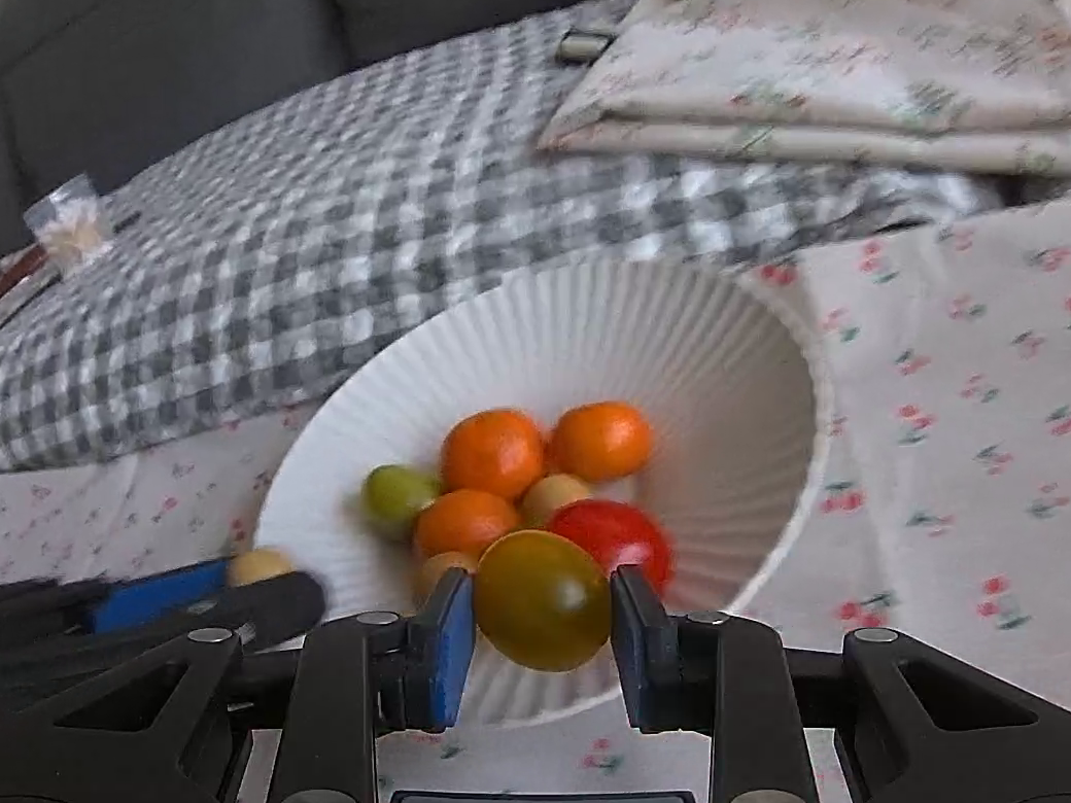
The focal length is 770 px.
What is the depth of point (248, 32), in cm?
80.6
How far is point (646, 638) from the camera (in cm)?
10.3
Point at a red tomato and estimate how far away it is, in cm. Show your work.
Position in the image: (621, 535)
Edge pixels: (570, 503), (669, 574)
Span in the image = sqrt((669 - 570)**2 + (574 - 503)**2) = 122 px
True span ~ 3.4 cm
Depth = focal length * true span / span in the image = 770 * 3.4 / 122 = 21.5 cm
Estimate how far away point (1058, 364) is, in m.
0.236
